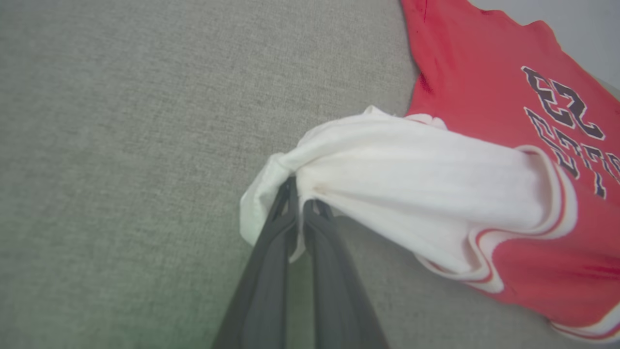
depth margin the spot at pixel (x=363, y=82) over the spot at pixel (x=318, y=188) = 0.067m
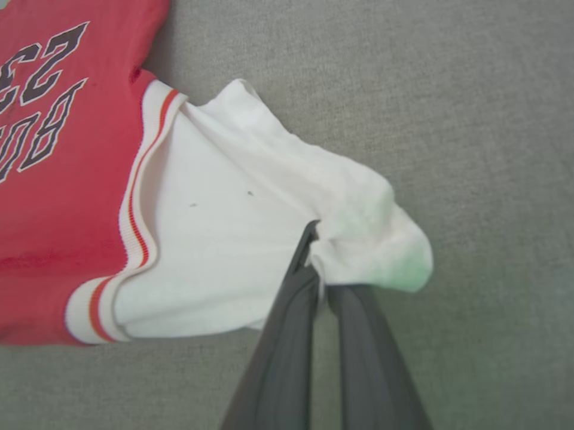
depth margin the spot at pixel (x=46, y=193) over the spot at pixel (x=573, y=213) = 0.084m
